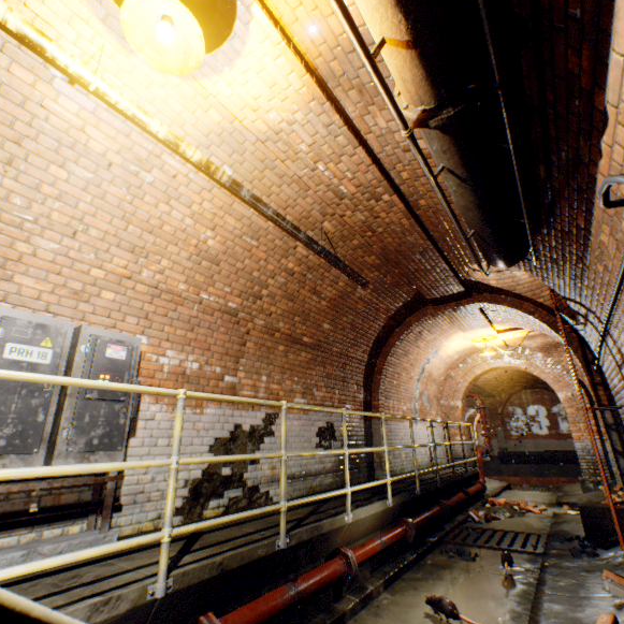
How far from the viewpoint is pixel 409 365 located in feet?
33.1

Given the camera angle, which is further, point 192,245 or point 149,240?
point 192,245

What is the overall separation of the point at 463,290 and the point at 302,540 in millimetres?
5705

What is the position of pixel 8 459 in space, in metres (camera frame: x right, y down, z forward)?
(-2.31, 1.12, 2.63)

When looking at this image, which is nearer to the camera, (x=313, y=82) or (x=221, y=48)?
(x=221, y=48)

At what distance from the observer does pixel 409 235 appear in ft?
17.2

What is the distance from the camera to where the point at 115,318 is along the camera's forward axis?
374cm

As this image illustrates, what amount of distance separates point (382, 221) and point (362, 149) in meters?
1.37

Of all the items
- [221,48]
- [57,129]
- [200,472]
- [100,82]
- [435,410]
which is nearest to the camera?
[100,82]

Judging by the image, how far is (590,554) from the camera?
15.7 ft

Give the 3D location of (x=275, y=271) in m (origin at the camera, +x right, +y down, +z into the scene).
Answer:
(-0.54, -0.61, 5.22)

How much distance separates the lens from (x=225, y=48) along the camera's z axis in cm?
274

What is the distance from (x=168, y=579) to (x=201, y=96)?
12.8 feet

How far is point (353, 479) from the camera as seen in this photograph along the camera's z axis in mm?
7031

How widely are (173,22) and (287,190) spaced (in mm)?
2183

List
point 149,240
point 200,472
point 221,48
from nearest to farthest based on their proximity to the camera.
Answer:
point 221,48 < point 149,240 < point 200,472

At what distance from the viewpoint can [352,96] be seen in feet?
10.5

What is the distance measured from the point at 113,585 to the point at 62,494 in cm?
133

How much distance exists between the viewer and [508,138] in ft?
6.88

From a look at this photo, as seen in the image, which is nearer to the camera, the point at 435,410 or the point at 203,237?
the point at 203,237

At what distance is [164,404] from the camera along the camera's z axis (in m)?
4.05

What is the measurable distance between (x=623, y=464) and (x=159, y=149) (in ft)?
26.2

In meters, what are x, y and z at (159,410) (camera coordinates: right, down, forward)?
(-1.76, 1.15, 3.99)
